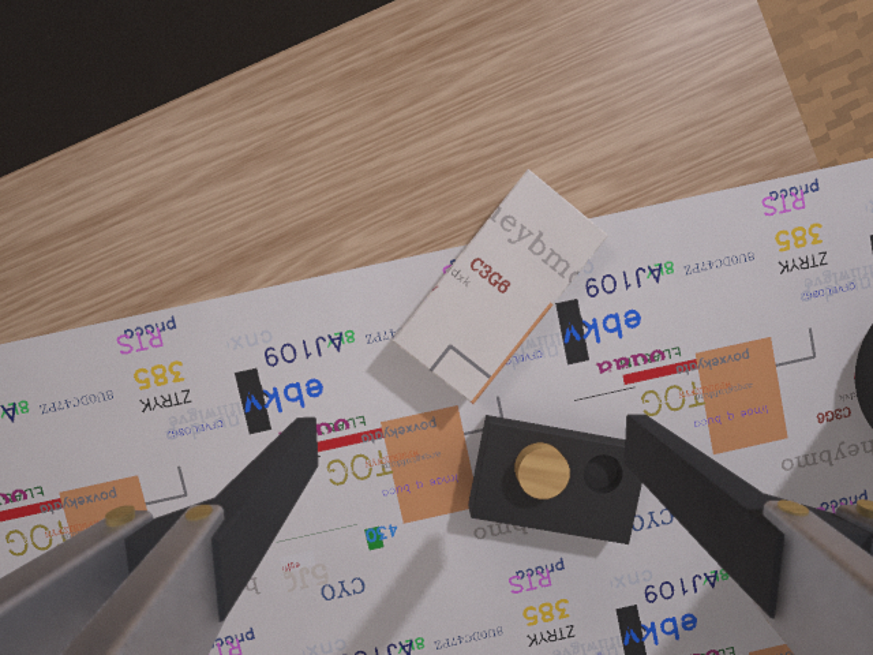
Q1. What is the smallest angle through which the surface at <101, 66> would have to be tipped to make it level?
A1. roughly 90°

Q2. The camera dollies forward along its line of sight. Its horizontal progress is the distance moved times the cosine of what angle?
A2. roughly 86°

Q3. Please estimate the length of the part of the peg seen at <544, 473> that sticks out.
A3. roughly 0.8 cm

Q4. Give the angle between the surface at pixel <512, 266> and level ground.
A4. roughly 0°

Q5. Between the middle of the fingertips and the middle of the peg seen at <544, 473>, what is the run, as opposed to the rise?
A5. roughly 5.1 cm

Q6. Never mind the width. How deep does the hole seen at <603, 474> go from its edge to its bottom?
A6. roughly 0.6 cm

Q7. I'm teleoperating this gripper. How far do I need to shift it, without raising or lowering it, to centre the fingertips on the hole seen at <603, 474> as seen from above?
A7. roughly 7.9 cm

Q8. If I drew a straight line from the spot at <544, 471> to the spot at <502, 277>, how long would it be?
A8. roughly 9.1 cm

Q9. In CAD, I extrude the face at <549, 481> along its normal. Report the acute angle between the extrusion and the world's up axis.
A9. roughly 0°

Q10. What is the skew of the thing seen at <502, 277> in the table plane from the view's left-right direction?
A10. roughly 52°

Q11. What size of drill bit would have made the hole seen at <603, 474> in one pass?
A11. roughly 1.9 cm

